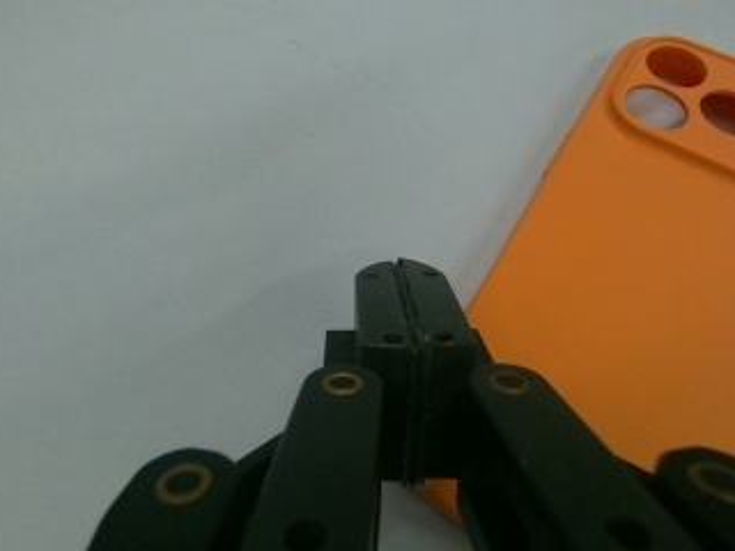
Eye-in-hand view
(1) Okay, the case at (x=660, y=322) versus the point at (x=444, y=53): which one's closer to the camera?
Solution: The case at (x=660, y=322).
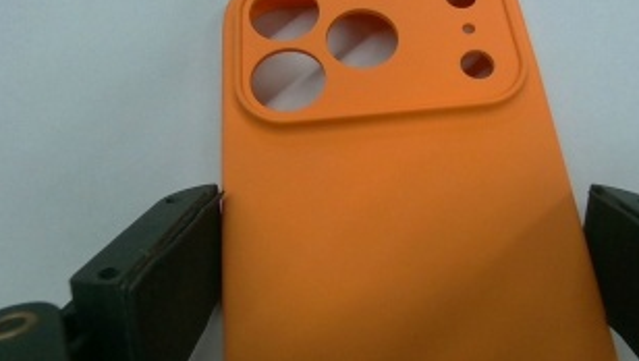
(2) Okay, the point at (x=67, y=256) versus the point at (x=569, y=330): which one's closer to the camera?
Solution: The point at (x=569, y=330).
